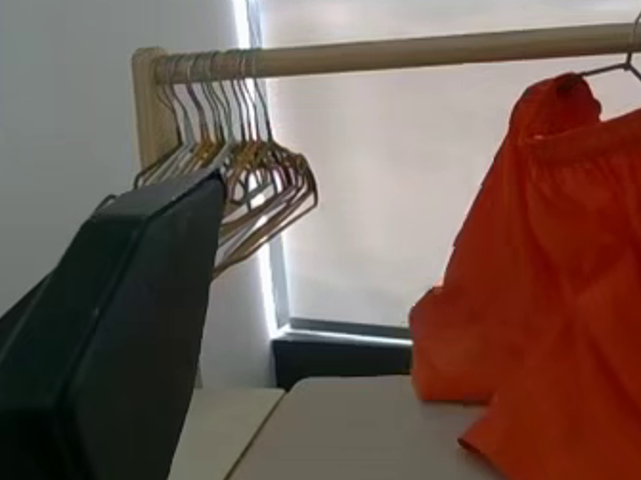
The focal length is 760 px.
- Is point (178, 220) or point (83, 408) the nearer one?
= point (83, 408)
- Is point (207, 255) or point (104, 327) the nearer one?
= point (104, 327)
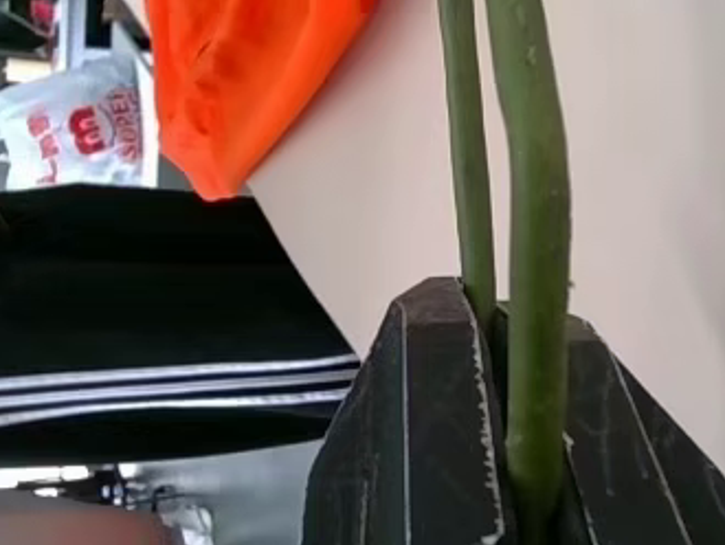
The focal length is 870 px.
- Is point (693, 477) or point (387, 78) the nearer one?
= point (693, 477)
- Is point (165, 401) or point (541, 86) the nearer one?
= point (541, 86)
